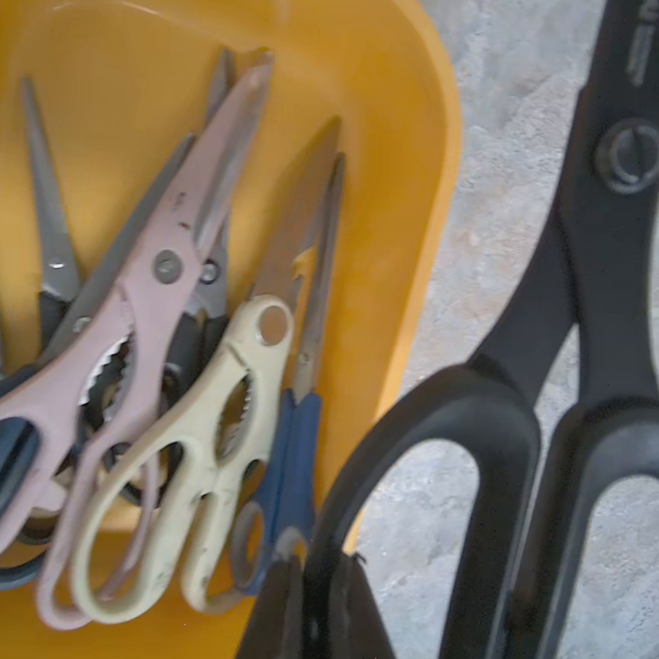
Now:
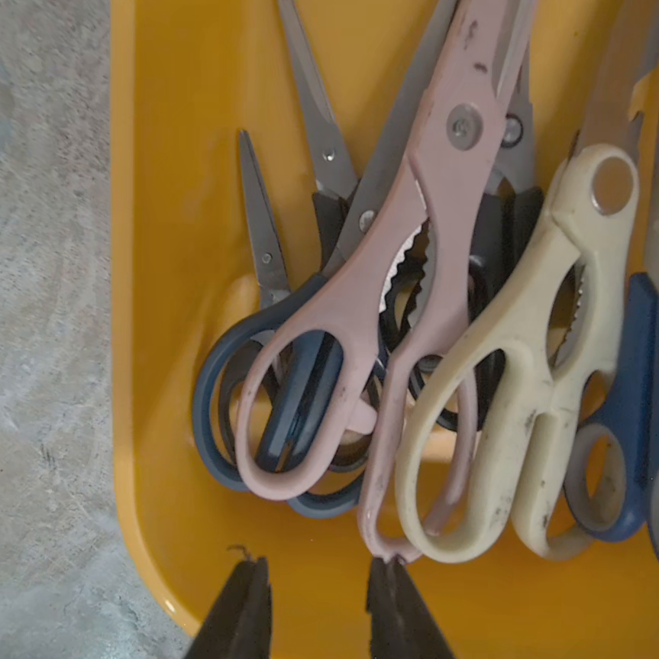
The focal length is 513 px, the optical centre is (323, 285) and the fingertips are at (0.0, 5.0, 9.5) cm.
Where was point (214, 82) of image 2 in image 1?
out of view
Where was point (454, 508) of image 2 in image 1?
[128, 575]
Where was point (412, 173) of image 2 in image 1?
[121, 296]
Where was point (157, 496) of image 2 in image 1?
out of view
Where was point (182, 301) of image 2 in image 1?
out of view
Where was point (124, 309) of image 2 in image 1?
out of view
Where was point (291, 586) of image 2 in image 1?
out of view
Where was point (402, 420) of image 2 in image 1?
[89, 500]
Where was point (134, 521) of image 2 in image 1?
out of view
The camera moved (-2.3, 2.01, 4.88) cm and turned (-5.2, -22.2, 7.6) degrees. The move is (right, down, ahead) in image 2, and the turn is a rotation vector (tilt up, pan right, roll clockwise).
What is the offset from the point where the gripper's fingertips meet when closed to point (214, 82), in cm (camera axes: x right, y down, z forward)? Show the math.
In image 1: out of view, so can't triangulate
Depth by eye ≈ 15.2 cm
Right of the camera ≈ -3.2 cm
Down from the camera ≈ -5.7 cm
Offset = (right, down, depth) − fingertips = (-3.2, -5.7, 15.2) − (0.0, 5.0, 9.5) = (-3.2, -10.7, 5.7) cm
Between the fingers? no
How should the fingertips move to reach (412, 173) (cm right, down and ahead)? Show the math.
In image 1: (121, 296)
Lens distortion: small, but non-square pixels can throw off triangulation
Depth by eye ≈ 14.5 cm
Right of the camera ≈ 2.5 cm
Down from the camera ≈ -3.0 cm
Offset = (right, down, depth) − fingertips = (2.5, -3.0, 14.5) − (0.0, 5.0, 9.5) = (2.5, -8.0, 5.0) cm
Between the fingers? no
